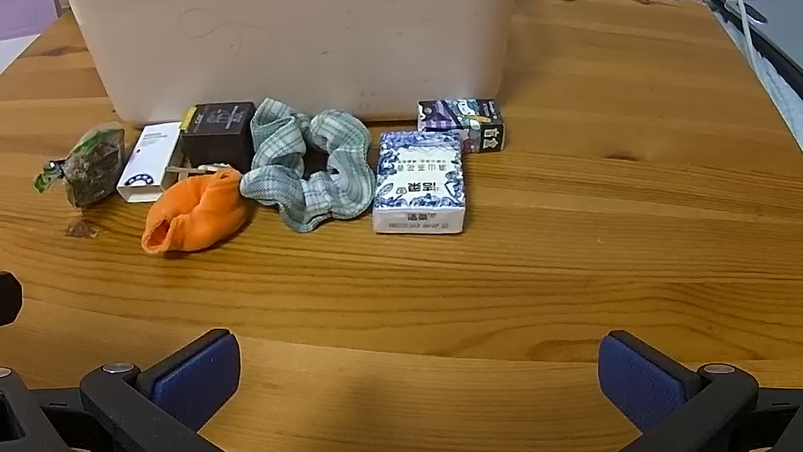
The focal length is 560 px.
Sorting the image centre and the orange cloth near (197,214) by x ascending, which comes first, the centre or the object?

the object

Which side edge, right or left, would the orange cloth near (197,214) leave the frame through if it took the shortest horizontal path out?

left

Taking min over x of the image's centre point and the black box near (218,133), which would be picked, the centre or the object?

the object

